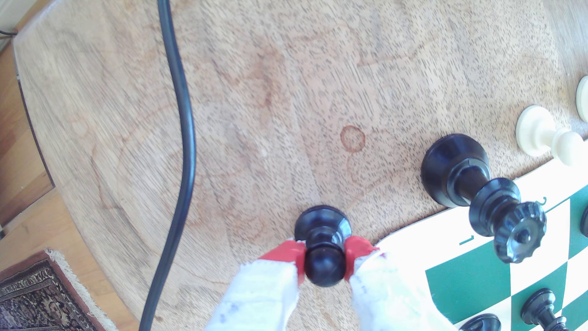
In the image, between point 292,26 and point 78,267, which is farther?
point 78,267

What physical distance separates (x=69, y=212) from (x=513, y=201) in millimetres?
154

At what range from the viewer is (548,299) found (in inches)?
5.29

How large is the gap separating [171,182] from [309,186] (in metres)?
0.046

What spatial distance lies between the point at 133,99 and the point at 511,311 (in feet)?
0.594

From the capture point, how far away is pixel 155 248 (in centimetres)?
12.9

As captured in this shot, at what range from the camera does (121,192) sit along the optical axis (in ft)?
0.398

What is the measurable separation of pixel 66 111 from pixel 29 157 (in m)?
1.051

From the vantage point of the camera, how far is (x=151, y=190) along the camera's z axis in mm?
121

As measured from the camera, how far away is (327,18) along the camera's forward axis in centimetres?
10.3

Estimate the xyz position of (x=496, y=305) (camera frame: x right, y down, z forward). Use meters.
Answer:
(0.084, 0.060, 0.140)

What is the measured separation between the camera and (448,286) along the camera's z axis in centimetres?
13.4

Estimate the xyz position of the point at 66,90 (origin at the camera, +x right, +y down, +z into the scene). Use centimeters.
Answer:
(-8.9, -3.0, 10.8)

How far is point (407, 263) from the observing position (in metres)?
0.129

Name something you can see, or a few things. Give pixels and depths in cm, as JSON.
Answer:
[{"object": "black pawn", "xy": [322, 222], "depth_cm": 11.8}, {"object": "chess mat", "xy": [413, 251], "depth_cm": 12.8}]

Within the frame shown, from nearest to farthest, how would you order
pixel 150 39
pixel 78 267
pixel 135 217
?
pixel 150 39
pixel 135 217
pixel 78 267

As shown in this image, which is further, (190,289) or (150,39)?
(190,289)

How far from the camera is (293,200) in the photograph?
0.122 m
